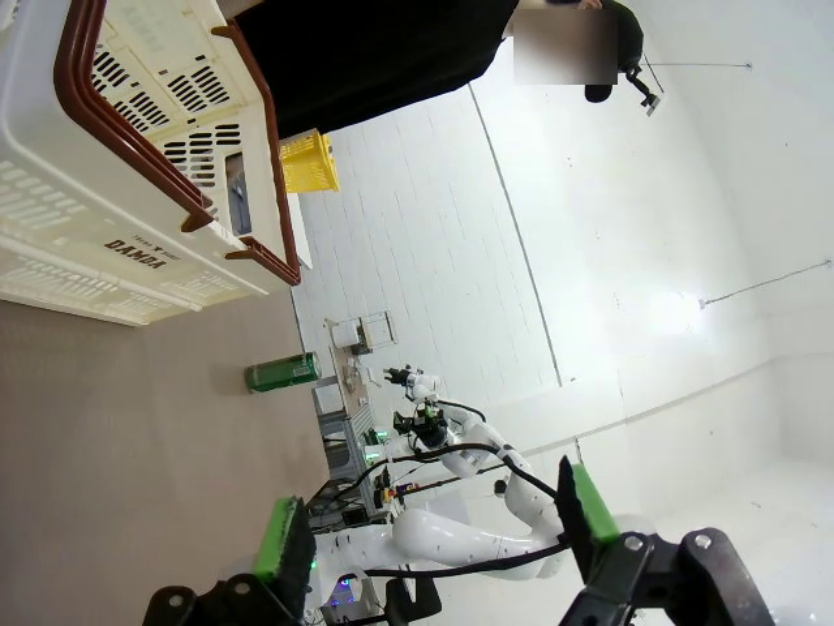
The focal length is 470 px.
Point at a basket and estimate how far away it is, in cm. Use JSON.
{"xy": [308, 162], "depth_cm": 133.1}
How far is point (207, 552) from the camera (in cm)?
49.2
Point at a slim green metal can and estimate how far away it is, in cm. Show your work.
Position in the image: (293, 371)
Endpoints: (245, 381), (318, 365)
Apparent size = sqrt((318 - 245)^2 + (381 - 365)^2) = 75 px
Physical size: about 13.1 cm
Depth = focal length * physical size / apparent size = 470 * 13.1 / 75 = 82.1 cm
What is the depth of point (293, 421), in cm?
103.2
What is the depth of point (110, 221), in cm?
22.3
